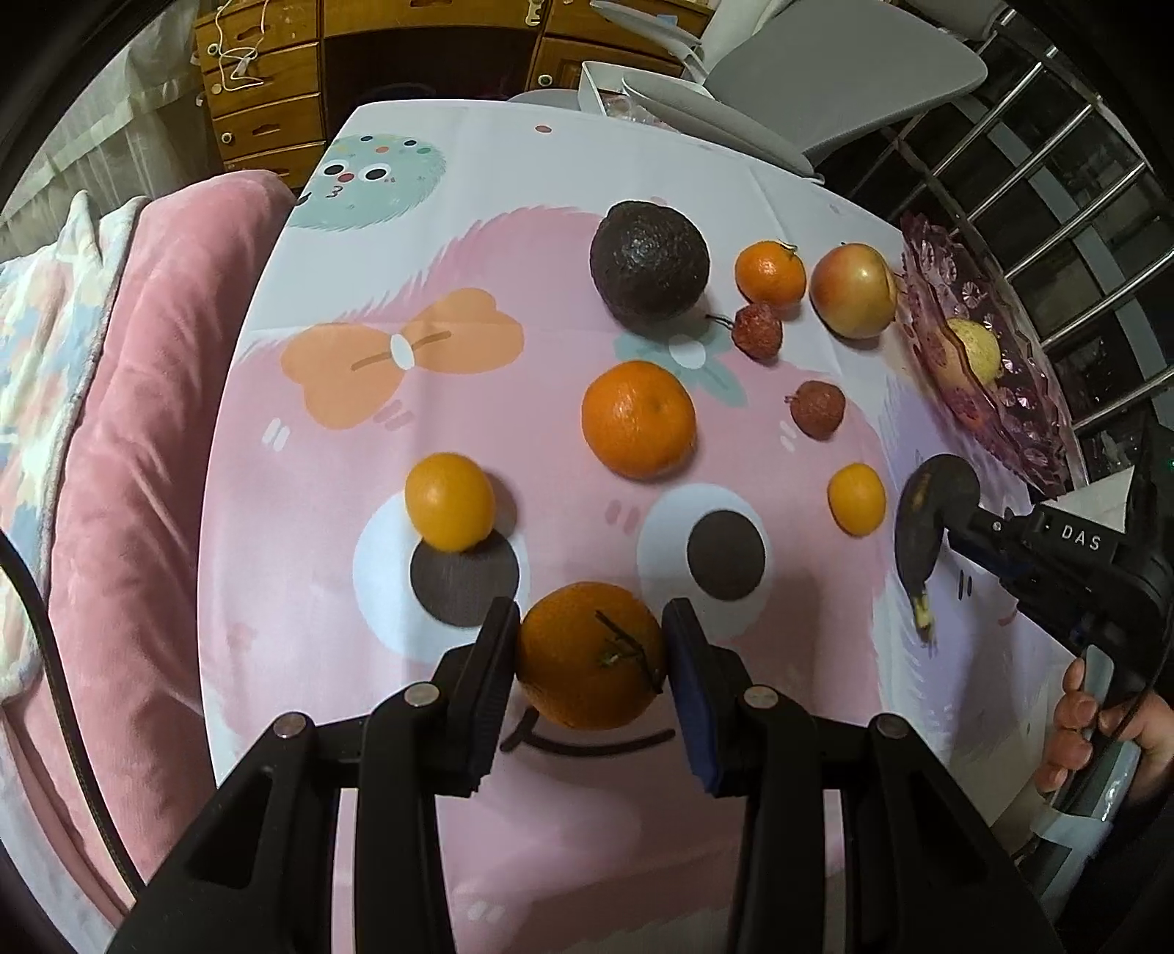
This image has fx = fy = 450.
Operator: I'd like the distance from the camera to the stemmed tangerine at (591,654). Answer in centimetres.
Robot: Roughly 10.2 cm.
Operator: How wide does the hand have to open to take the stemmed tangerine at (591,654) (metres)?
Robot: It's about 0.036 m across.
